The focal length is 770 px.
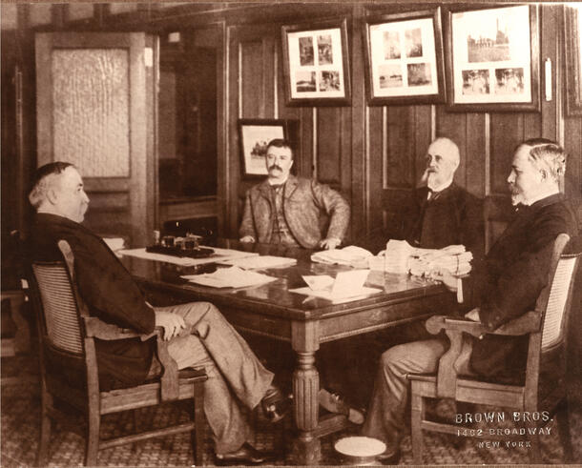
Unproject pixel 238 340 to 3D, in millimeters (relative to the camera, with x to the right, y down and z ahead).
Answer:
(-204, 412, 2986)

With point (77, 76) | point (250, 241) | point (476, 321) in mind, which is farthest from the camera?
point (77, 76)

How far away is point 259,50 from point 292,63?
0.33m

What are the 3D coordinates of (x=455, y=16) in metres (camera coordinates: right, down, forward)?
(0.87, -1.15, 4.11)

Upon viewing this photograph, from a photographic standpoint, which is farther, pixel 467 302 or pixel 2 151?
pixel 2 151

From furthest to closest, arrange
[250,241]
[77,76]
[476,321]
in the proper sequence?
[77,76] → [250,241] → [476,321]

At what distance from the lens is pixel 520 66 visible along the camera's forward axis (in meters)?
3.85

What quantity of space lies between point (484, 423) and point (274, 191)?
2.24 m

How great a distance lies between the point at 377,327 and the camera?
9.41 ft

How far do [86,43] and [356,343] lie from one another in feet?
9.73

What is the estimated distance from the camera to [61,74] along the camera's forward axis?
5.29m

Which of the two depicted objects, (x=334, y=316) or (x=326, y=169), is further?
(x=326, y=169)

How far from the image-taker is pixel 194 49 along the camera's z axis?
6.97m

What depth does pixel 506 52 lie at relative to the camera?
3.88 meters

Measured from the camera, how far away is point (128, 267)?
3.56m

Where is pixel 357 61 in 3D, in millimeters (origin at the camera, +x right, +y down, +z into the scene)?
(409, -1065, 4777)

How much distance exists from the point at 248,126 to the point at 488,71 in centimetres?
190

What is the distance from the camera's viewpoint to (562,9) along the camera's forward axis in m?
3.67

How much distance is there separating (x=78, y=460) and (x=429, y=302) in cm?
155

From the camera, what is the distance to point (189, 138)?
285 inches

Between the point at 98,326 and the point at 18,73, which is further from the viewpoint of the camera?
the point at 18,73

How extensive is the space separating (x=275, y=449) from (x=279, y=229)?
1.80m

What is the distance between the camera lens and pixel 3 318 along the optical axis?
403cm
